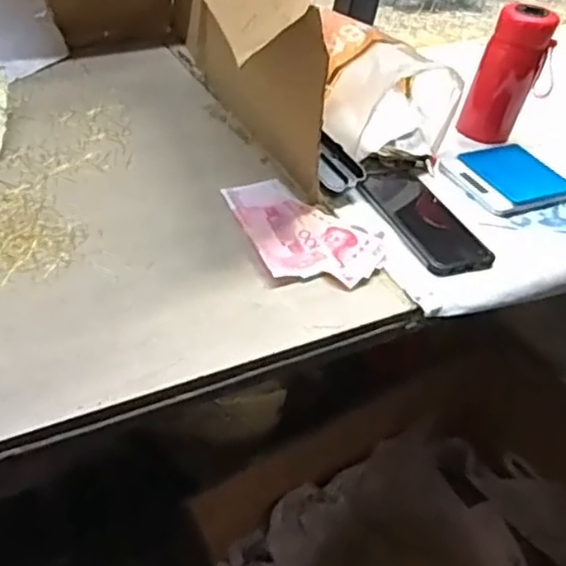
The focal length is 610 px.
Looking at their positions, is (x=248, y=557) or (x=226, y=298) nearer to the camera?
(x=226, y=298)

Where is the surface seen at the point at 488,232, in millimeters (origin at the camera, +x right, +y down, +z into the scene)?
(221, -66, 768)

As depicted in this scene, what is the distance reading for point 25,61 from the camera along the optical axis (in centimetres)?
91.7

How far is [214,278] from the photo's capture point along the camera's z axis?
65.0cm

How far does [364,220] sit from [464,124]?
11.12 inches

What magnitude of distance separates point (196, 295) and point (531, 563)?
79.5cm

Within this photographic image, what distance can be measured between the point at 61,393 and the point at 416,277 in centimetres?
37.6

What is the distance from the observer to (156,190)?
734 millimetres

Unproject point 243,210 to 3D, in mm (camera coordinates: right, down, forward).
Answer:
(-49, -86, 718)

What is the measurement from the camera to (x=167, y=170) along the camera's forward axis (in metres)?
0.762

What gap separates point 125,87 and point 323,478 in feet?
2.199

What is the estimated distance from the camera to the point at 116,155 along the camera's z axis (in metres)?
0.768

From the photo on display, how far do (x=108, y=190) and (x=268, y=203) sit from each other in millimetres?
195

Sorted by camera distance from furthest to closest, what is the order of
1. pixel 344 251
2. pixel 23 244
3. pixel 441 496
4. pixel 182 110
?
pixel 441 496 > pixel 182 110 > pixel 344 251 > pixel 23 244

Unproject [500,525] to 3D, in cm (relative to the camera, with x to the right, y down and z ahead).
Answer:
(32.5, 37.2, 118.0)

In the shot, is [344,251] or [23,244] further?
[344,251]

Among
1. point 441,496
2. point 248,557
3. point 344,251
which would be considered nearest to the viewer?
point 344,251

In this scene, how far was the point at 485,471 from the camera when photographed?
1.219 m

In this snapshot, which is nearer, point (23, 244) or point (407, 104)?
point (23, 244)

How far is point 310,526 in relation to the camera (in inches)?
44.06

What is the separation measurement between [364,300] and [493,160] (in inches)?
12.83

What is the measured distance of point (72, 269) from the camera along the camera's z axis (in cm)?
62.0

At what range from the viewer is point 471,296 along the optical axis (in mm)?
691
